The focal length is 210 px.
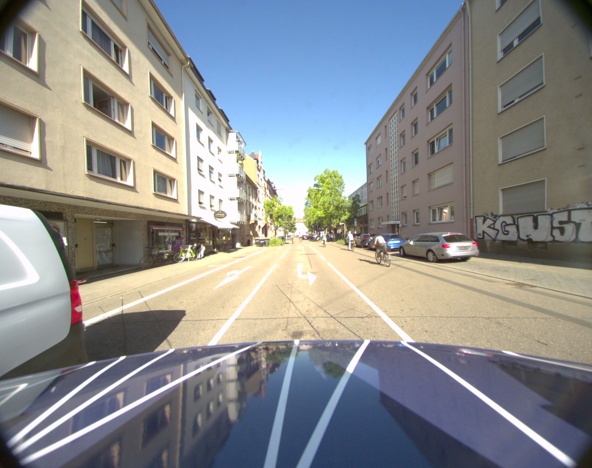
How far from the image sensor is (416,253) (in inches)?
454

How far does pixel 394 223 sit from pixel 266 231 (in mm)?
35768

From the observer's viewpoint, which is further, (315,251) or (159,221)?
(315,251)

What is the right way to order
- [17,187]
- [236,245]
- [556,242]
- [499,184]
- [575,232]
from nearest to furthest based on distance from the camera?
[17,187] < [575,232] < [556,242] < [499,184] < [236,245]

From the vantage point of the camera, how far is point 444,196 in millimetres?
15457

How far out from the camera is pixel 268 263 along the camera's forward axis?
41.3ft

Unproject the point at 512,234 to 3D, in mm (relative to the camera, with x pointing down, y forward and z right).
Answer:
(-88, 10618, 11021)

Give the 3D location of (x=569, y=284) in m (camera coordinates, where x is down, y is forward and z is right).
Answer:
(1.40, 6.11, 8.02)

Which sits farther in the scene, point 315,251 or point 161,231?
point 315,251

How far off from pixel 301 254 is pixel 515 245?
41.4 ft

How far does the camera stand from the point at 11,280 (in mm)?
1455

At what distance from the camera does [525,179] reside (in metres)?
9.97

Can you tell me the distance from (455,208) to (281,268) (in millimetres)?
12863

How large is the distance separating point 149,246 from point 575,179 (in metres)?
19.4

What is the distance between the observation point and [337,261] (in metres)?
12.5

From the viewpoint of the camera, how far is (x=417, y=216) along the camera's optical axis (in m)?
19.8

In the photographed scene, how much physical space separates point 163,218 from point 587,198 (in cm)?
1971

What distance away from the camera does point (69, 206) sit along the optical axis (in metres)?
7.30

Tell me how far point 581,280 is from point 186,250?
58.9ft

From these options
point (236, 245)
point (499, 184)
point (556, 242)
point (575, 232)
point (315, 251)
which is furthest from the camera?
point (236, 245)

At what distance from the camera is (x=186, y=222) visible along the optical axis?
15.1m

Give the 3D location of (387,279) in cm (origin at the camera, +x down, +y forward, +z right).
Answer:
(156, 755, 330)

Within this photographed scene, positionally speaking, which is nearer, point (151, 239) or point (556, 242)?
point (556, 242)
